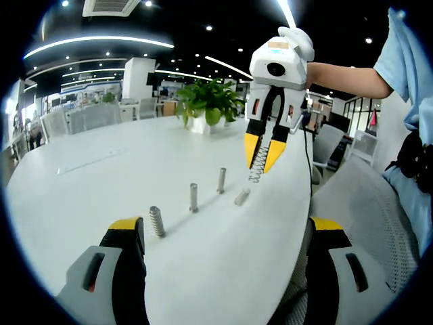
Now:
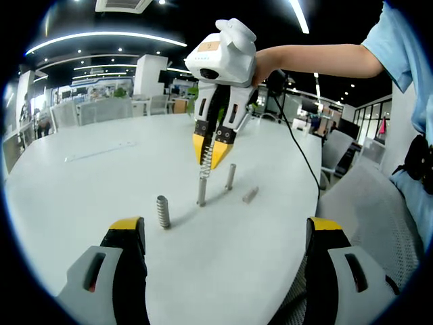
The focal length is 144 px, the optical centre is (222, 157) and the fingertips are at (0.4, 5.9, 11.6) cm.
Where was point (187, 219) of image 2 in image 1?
[181, 226]
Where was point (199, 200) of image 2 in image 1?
[192, 206]
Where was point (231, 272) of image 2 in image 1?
[228, 275]
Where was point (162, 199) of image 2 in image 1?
[154, 210]
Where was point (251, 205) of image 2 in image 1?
[244, 207]
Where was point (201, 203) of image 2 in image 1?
[193, 209]
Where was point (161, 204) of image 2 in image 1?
[154, 214]
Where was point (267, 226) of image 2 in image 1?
[261, 228]
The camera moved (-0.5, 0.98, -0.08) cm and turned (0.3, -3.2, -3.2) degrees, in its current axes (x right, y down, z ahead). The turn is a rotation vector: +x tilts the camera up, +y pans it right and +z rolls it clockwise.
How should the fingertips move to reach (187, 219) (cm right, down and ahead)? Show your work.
Same point in image 1: (181, 226)
Lens distortion: too large to triangulate
Estimated depth ≈ 21.1 cm
Right of the camera ≈ -5.6 cm
Down from the camera ≈ 10.0 cm
From the fingertips = (right, down, depth) − fingertips = (-5.6, 10.0, 21.1) − (0.4, 5.9, 11.6) = (-6.0, 4.1, 9.5) cm
Between the fingers? no
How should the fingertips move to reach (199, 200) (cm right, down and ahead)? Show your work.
Same point in image 1: (192, 206)
Lens distortion: small
With the camera's turn undone = (192, 206) rotated by (-0.3, 3.2, 3.2) degrees = (198, 205)
Parallax in y = 205 − 200 = 5 px, too small to triangulate
Estimated depth ≈ 24.1 cm
Right of the camera ≈ -4.0 cm
Down from the camera ≈ 7.4 cm
From the fingertips = (right, down, depth) − fingertips = (-4.0, 7.4, 24.1) − (0.4, 5.9, 11.6) = (-4.4, 1.5, 12.5) cm
Between the fingers? no
